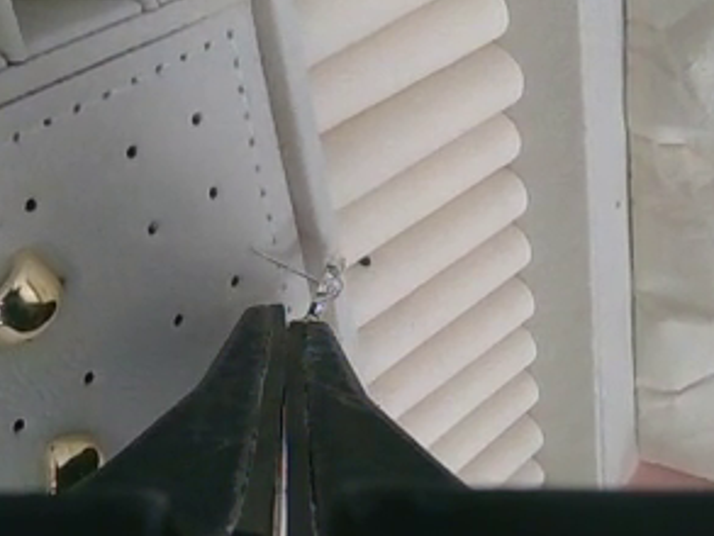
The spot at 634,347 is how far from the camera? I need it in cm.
23.9
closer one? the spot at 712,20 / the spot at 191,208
spot at 191,208
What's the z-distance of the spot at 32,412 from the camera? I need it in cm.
12.8
